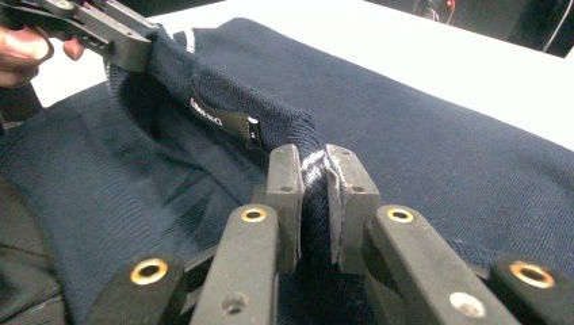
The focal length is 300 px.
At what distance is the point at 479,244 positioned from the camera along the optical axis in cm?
17.6

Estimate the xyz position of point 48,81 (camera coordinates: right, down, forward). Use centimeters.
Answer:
(-26.9, -9.0, 32.9)

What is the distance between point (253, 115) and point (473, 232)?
15.3 centimetres

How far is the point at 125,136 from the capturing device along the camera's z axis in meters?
0.239

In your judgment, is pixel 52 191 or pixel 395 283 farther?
pixel 52 191

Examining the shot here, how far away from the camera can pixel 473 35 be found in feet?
1.443

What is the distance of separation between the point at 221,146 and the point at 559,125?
12.56 inches

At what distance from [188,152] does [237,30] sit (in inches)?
9.32

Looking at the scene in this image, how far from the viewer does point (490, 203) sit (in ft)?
0.643

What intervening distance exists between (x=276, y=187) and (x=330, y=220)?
2.3cm

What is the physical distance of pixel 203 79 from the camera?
166mm

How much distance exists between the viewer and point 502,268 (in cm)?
5.9

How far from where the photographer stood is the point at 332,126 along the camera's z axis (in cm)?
25.9

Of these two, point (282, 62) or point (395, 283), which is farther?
point (282, 62)

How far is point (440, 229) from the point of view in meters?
0.185

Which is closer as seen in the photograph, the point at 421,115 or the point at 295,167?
the point at 295,167

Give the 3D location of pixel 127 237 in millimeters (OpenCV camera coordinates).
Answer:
(-92, 44, 171)
